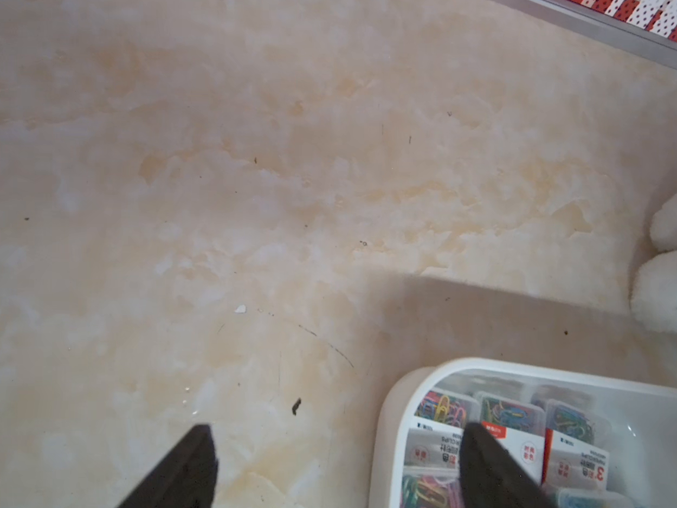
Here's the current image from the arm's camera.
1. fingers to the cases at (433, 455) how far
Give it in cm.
Distance is 16.4 cm.
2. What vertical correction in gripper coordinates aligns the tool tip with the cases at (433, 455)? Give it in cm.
Move the gripper 12.8 cm down.
